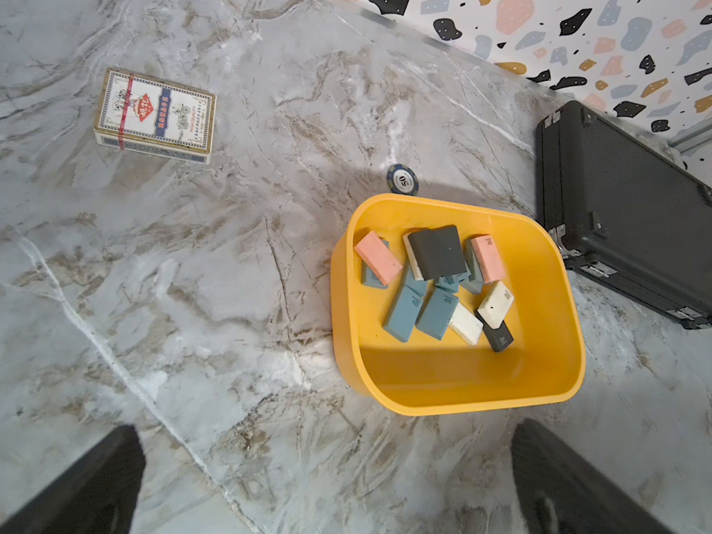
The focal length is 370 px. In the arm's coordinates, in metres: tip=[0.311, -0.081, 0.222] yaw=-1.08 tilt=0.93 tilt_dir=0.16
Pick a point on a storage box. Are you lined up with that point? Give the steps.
Storage box: pixel (165, 123)
Going straight down, the gripper lands at: (214, 412)
Offset right in the image ≈ -0.065 m
Offset up in the image ≈ 0.207 m
Image right, in the arm's axes = (cos(yaw), sin(yaw)) = (cos(-1.08), sin(-1.08)) = (0.471, -0.882)
Image up, in the arm's axes = (-sin(yaw), cos(yaw)) = (0.882, 0.471)
Move = offset right · image right + offset up · image up = -0.065 · (0.471, -0.882) + 0.207 · (0.882, 0.471) = (0.152, 0.155) m
Goal = tip + move = (0.311, -0.081) + (0.152, 0.155) = (0.463, 0.074) m
Distance to move = √(0.152² + 0.155²) = 0.217 m
Lined up (within 0.02 m)? 0.217 ≥ 0.02, so no
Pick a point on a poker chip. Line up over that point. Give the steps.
Poker chip: pixel (401, 178)
Going straight down, the gripper lands at: (214, 412)
Offset right in the image ≈ 0.176 m
Offset up in the image ≈ 0.217 m
Image right, in the arm's axes = (cos(yaw), sin(yaw)) = (cos(-1.08), sin(-1.08)) = (0.471, -0.882)
Image up, in the arm's axes = (-sin(yaw), cos(yaw)) = (0.882, 0.471)
Move = offset right · image right + offset up · image up = 0.176 · (0.471, -0.882) + 0.217 · (0.882, 0.471) = (0.274, -0.053) m
Goal = tip + move = (0.311, -0.081) + (0.274, -0.053) = (0.585, -0.134) m
Distance to move = √(0.274² + (-0.053)²) = 0.279 m
Lined up to begin with (within 0.02 m)? 0.279 ≥ 0.02, so no
